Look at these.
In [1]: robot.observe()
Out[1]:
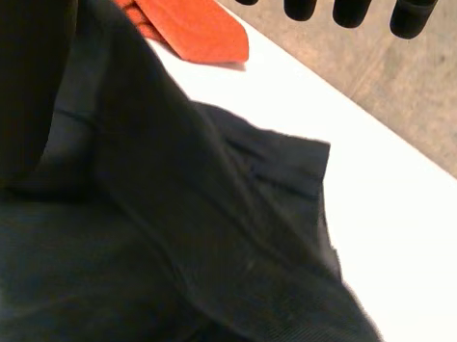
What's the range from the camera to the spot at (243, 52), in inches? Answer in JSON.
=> {"answer_in": 22.3}
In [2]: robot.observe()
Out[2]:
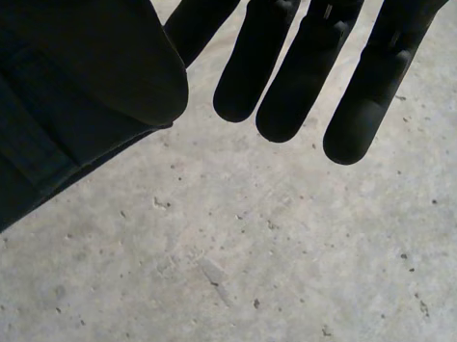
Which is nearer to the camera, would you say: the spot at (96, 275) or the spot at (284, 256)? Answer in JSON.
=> {"answer": "spot at (96, 275)"}
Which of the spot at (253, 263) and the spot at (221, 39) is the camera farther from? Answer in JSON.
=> {"answer": "spot at (221, 39)"}
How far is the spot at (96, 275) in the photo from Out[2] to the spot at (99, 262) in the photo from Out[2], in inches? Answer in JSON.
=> {"answer_in": 0.6}
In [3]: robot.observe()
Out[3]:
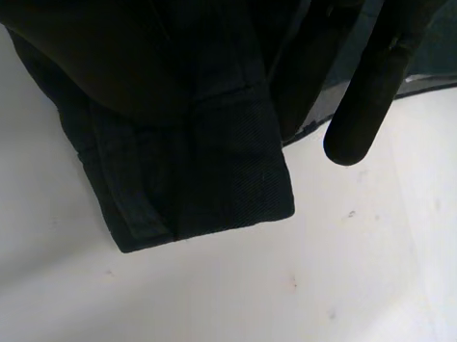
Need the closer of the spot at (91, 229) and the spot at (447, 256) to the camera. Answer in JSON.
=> {"answer": "spot at (91, 229)"}
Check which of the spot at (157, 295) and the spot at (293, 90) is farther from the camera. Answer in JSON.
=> {"answer": "spot at (157, 295)"}
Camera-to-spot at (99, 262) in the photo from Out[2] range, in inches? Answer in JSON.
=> {"answer_in": 19.4}
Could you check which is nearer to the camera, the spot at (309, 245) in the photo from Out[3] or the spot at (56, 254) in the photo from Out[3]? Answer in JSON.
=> {"answer": "spot at (56, 254) in the photo from Out[3]"}
